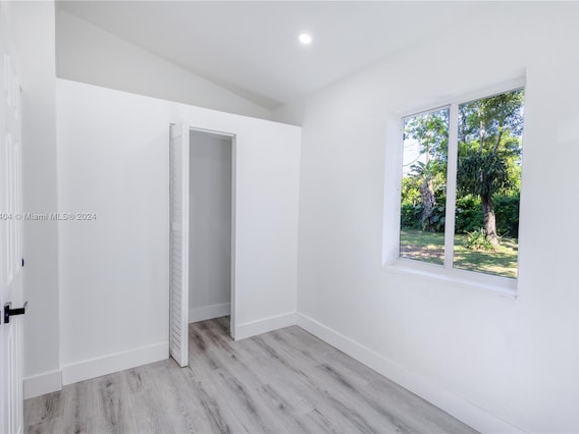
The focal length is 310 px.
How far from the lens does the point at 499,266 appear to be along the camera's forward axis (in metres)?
1.96

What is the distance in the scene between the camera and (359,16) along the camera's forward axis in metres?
2.17

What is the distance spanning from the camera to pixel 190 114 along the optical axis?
109 inches

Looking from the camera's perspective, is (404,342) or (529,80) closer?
(529,80)

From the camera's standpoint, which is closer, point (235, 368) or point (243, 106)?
point (235, 368)

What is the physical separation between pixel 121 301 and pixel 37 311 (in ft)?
1.73

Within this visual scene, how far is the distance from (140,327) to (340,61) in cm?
284

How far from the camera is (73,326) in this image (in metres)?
2.31

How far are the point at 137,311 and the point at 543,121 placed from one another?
3060 mm

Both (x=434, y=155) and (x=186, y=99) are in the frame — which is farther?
(x=186, y=99)

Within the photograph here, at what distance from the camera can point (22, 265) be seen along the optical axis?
1905 millimetres

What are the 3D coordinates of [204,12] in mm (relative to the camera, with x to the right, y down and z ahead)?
(-668, -1603, 2425)

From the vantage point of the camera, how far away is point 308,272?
3.38 m

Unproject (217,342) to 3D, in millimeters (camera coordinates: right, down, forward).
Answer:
(-707, 1239, 3040)

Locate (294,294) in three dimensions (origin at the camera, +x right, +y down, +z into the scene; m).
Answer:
(0.05, 0.89, 3.53)

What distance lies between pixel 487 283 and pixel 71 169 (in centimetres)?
300

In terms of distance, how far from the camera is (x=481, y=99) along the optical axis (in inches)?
80.8

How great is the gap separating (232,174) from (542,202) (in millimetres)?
2408

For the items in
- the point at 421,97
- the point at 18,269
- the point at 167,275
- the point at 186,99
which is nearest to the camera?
the point at 18,269

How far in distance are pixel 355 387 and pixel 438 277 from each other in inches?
40.9

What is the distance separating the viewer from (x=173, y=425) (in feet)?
6.29

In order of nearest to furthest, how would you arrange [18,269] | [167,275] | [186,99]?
[18,269] → [167,275] → [186,99]

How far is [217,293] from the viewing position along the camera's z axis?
12.5 ft
